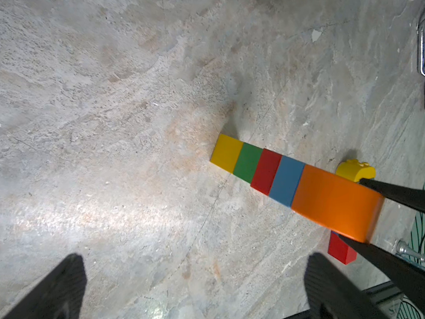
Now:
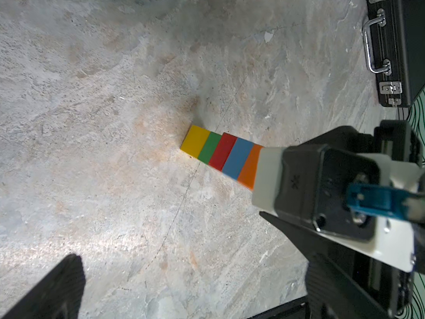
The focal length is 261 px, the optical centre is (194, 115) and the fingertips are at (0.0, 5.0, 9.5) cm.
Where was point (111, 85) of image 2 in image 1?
[145, 90]
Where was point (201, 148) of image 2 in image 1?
[235, 161]
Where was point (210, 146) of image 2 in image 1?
[245, 160]
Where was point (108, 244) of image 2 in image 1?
[132, 255]
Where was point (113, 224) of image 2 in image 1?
[139, 235]
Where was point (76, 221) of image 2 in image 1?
[102, 232]
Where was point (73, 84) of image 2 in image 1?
[104, 89]
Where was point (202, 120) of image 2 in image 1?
[237, 128]
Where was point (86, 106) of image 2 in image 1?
[117, 113]
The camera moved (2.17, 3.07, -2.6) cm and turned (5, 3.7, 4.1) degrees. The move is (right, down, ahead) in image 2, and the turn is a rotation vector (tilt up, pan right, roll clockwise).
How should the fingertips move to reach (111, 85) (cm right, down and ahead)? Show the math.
Match in image 1: (145, 90)
Lens distortion: small
Corrected for the turn = (145, 90) rotated by (-5, -3.7, -4.1) degrees = (127, 117)
Shift in y = 117 - 85 = 32 px
Pixels from centre = 117 - 115 = 2 px
Depth = (focal length * move down - pixels from centre * move ahead) / shift = (261 * 3.07 - 2 * (-2.6)) / 32 = (801.27 - (-5.2)) / 32 = 806.47 / 32 = 25.2 cm
Right of the camera ≈ -8.0 cm
Down from the camera ≈ -2.7 cm
From the fingertips = (right, down, depth) - fingertips = (-8.0, -2.7, 25.2) - (0.0, 5.0, 9.5) = (-8.0, -7.7, 15.7) cm
Is that point where the fingertips would close? no
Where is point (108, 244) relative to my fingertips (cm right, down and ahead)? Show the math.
Match in image 1: (132, 255)
Lens distortion: small
Corrected for the turn = (132, 255) rotated by (-5, -3.7, -4.1) degrees = (122, 294)
Shift in y = 294 - 244 = 50 px
Pixels from centre = 294 - 115 = 179 px
Depth = (focal length * move down - pixels from centre * move ahead) / shift = (261 * 3.07 - 179 * (-2.6)) / 50 = (801.27 - (-465.4)) / 50 = 1266.67 / 50 = 25.3 cm
Right of the camera ≈ -8.4 cm
Down from the camera ≈ 11.8 cm
From the fingertips = (right, down, depth) - fingertips = (-8.4, 11.8, 25.3) - (0.0, 5.0, 9.5) = (-8.4, 6.8, 15.8) cm
Is that point where the fingertips would close? no
